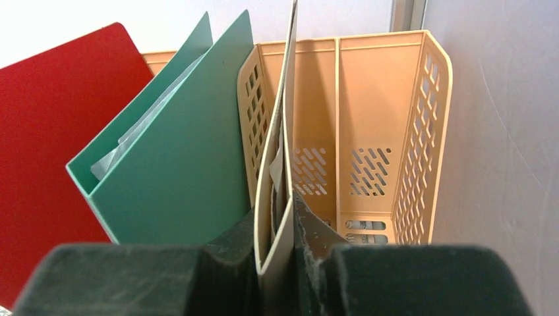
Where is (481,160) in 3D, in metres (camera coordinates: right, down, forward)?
(0.139, 0.000, 0.197)

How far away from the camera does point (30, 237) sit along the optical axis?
219mm

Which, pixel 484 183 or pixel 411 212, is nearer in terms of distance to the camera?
pixel 484 183

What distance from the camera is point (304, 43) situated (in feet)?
0.928

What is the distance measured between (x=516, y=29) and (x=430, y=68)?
8.9 cm

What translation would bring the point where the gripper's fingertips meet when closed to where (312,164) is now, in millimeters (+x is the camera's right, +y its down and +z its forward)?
(41, -13, 234)

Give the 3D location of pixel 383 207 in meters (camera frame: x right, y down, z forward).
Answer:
(0.150, 0.068, 0.422)

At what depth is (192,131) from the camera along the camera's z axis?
0.503ft

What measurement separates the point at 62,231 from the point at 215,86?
18.6cm

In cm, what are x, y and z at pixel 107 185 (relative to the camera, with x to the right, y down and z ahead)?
(-5.6, 0.8, 9.1)

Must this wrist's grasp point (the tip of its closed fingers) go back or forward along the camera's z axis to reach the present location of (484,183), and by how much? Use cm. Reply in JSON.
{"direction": "forward", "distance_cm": 4.4}

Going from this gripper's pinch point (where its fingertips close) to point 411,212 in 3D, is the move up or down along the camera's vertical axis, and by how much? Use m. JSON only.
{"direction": "down", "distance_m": 0.039}

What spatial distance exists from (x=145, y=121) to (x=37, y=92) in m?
0.173

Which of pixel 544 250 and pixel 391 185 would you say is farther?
pixel 391 185

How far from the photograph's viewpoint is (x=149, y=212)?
0.115 metres

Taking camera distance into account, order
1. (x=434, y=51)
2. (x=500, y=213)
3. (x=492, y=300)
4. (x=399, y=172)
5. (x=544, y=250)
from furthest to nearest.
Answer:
(x=399, y=172) > (x=434, y=51) > (x=500, y=213) > (x=544, y=250) > (x=492, y=300)

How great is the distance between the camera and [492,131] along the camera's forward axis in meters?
0.182

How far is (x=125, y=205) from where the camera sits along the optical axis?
0.100 m

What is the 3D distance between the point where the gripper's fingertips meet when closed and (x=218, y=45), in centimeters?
11.2

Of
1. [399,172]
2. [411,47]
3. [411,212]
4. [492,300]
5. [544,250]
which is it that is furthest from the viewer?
[399,172]

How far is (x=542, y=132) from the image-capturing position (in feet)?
0.460

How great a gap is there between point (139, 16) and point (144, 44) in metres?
0.036

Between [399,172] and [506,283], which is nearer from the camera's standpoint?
[506,283]

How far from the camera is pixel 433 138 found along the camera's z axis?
0.794ft

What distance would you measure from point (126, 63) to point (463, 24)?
0.315 m

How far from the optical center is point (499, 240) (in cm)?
17.7
